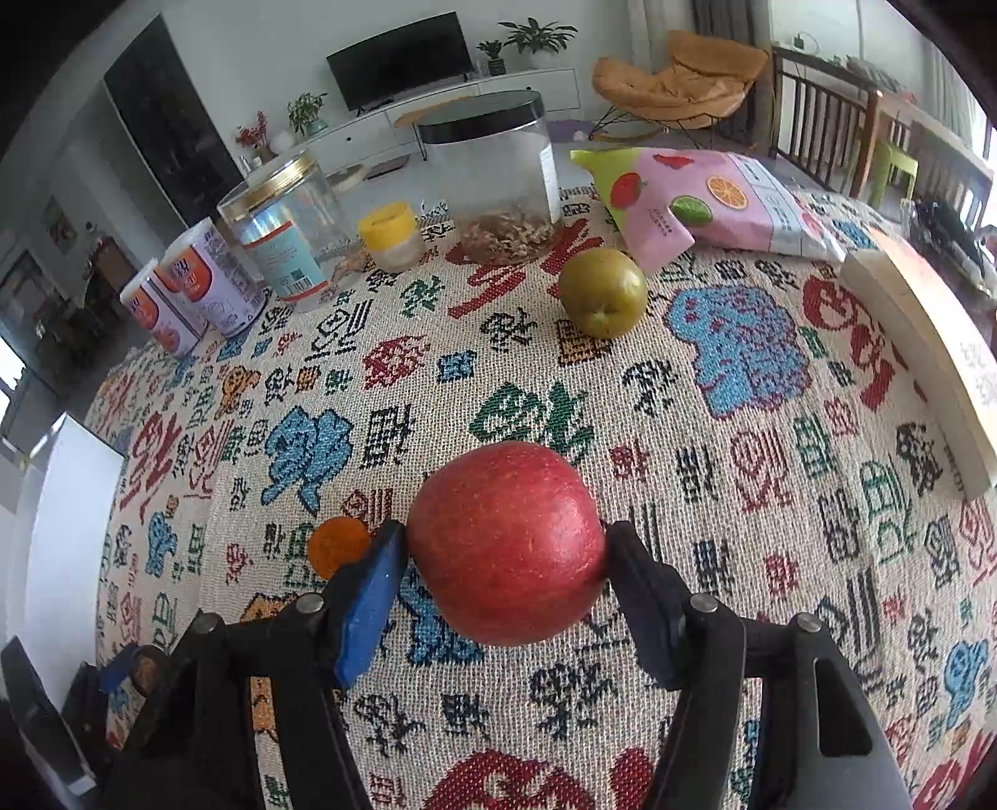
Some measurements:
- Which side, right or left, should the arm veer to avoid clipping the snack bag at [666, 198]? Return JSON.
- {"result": "left"}
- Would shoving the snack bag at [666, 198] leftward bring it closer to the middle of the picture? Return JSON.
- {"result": "yes"}
